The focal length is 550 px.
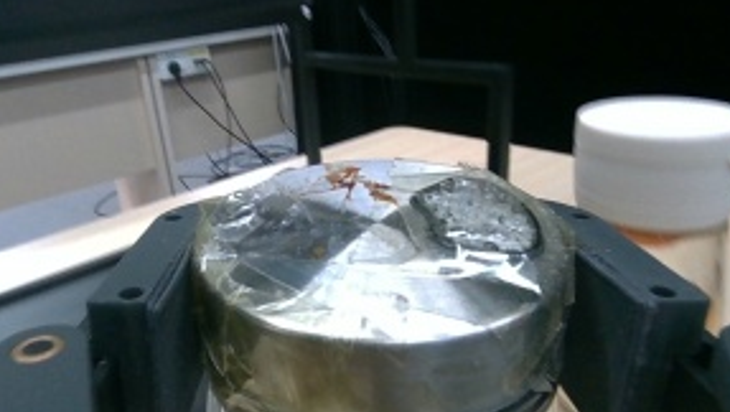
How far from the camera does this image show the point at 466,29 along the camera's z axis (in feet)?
4.053

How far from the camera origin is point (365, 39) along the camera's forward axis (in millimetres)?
1385

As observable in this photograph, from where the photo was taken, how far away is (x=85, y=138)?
4.560 ft

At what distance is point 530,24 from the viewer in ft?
3.696

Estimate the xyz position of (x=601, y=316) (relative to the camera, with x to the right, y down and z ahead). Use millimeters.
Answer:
(33, 16, 81)

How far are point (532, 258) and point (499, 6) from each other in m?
1.195

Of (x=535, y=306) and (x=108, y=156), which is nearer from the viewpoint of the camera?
(x=535, y=306)

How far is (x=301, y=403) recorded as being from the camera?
6.7 cm

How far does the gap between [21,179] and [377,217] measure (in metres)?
1.496

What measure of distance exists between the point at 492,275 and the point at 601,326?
0.020 m

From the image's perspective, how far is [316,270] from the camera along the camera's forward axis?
75mm

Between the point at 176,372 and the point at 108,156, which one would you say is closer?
the point at 176,372

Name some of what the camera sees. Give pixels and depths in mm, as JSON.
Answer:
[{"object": "metal-lidded jar", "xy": [380, 314], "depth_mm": 66}]

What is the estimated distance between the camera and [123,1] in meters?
0.296

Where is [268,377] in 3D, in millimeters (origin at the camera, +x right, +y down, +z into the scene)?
(-12, 21, 68)

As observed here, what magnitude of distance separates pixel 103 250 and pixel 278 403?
1.263ft

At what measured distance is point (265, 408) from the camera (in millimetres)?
70

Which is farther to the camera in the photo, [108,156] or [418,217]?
[108,156]
